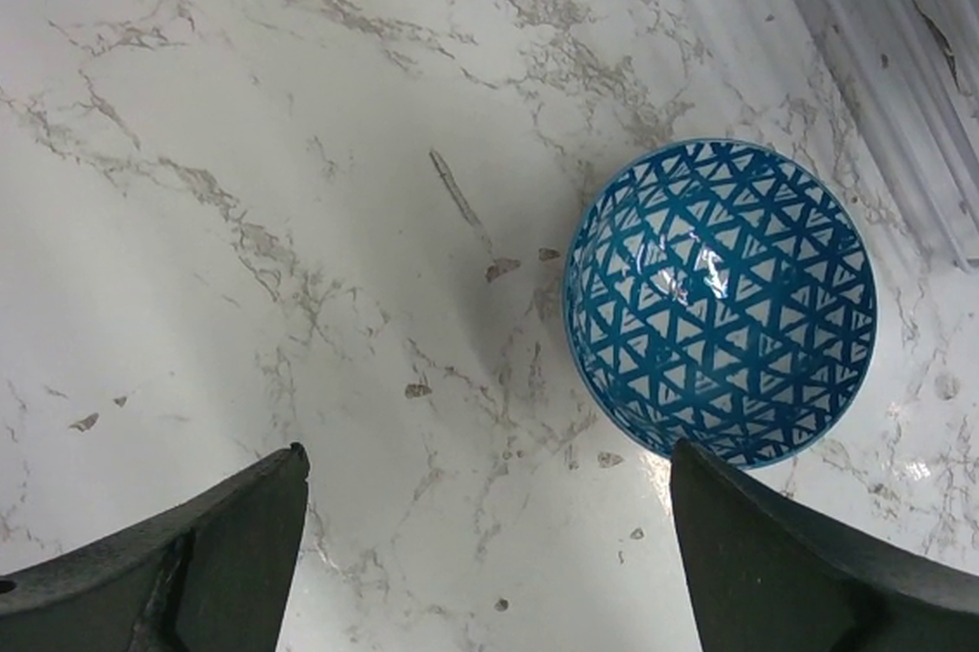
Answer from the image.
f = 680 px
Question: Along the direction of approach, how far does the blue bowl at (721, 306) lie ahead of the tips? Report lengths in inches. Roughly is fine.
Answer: about 5 inches

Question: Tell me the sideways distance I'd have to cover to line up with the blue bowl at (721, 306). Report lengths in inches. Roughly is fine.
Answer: right 4 inches

